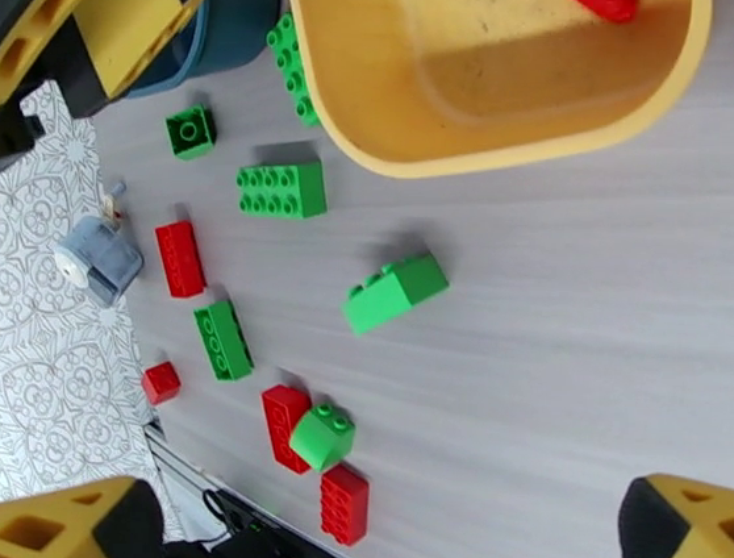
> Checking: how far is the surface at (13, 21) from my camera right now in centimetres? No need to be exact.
7
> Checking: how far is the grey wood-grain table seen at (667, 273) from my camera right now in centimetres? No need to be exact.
20
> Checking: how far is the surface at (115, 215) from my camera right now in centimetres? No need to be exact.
57
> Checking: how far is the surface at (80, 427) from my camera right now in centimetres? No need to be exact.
68
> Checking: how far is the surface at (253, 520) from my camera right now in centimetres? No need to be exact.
53
